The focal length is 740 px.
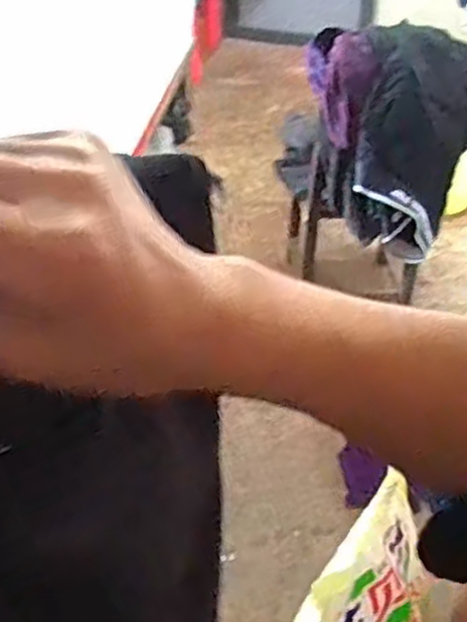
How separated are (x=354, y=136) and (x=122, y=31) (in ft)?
4.53

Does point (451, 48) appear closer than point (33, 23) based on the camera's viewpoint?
Yes

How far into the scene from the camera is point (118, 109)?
97.82 inches

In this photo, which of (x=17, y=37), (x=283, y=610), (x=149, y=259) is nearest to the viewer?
(x=149, y=259)

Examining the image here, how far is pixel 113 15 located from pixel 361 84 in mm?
1366

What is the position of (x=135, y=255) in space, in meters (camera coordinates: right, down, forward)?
(-0.027, -0.015, 0.211)

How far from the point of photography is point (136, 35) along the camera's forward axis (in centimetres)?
241.8

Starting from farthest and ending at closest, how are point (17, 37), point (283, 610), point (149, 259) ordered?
1. point (17, 37)
2. point (283, 610)
3. point (149, 259)

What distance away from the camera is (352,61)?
127.6 cm

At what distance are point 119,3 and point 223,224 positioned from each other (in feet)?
2.88

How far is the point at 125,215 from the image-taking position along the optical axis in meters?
0.21

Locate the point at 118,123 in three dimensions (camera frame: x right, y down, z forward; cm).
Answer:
(-36.6, -60.7, 247.1)

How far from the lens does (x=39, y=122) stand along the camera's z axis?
8.044ft

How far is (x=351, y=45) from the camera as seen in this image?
4.199 ft

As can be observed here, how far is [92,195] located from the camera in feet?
0.66

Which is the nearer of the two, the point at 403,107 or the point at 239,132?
the point at 403,107

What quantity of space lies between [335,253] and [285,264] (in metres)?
0.21

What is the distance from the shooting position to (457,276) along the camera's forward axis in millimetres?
1983

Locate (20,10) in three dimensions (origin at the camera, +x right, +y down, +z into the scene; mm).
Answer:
(-627, -895, 2319)

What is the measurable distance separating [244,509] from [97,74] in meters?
1.61

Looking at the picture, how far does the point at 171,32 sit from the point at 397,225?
1420mm

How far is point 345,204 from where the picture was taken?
142.8 cm
